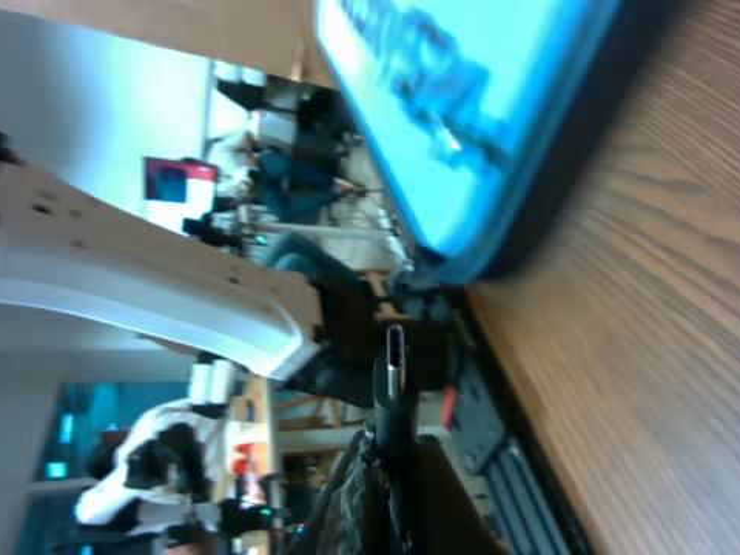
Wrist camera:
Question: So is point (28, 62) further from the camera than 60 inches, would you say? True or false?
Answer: true

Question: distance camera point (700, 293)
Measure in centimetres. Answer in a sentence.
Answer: Relative to the camera, point (700, 293) sits at a depth of 24.0 centimetres.

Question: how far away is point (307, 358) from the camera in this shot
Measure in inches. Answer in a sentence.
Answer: The distance between the lens and point (307, 358) is 13.6 inches.

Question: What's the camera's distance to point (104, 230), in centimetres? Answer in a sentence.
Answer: In camera coordinates, point (104, 230) has a depth of 28.3 centimetres.

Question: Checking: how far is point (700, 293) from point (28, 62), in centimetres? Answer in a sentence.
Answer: From point (700, 293) to point (28, 62) it is 392.1 centimetres.

